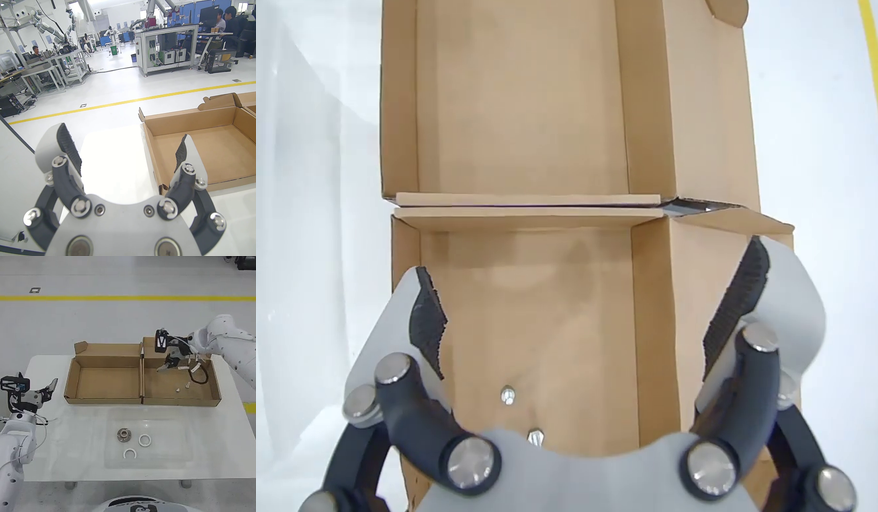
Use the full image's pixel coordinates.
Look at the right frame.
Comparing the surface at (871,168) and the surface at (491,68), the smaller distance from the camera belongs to the surface at (491,68).
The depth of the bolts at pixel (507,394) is 30 cm.
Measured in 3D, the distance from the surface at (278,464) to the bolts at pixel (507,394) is 19 cm.
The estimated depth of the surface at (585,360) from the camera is 32 cm.
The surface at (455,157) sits 30 cm from the camera.
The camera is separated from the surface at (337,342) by 28 cm.
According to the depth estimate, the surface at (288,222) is 28 cm from the camera.
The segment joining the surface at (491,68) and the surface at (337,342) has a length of 28 cm.
